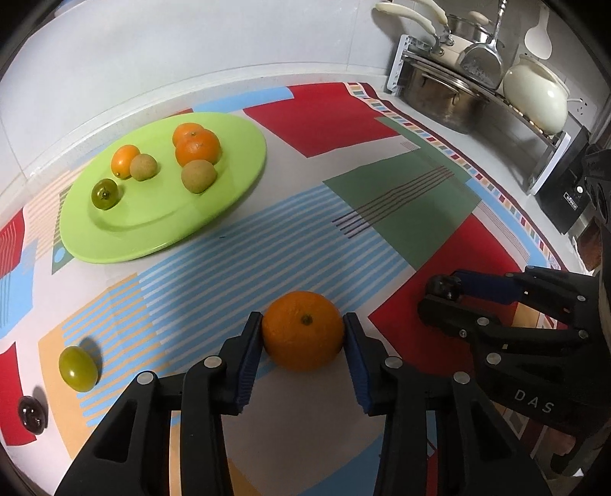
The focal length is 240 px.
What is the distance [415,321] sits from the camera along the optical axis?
0.136 meters

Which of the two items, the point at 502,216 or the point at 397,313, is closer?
the point at 397,313

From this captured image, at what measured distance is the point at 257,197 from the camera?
0.592ft

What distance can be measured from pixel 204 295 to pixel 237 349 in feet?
0.194

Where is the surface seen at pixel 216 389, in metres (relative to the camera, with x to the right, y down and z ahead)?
(-0.029, 0.043, 0.066)

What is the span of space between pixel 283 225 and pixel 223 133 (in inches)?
5.32

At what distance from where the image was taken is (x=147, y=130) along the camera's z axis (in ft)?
0.690

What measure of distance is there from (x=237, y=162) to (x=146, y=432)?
0.194 metres

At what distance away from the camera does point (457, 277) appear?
0.133 m

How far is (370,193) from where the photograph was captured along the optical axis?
19.8cm

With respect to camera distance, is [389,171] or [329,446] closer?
[329,446]

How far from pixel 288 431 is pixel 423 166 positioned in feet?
0.963

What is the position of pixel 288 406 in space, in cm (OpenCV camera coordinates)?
(-0.7, 7.6, 10.3)

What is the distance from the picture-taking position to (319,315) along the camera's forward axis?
98mm

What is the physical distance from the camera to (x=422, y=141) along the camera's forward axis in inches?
11.29

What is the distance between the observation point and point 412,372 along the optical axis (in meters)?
0.068

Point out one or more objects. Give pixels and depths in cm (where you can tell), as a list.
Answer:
- green grape-like fruit [77,368]
- orange [303,330]: 9.3 cm
- dark fruit [33,415]
- white kettle [535,99]
- rack [538,166]
- green plate [153,229]: 13.9 cm

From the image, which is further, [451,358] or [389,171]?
[389,171]
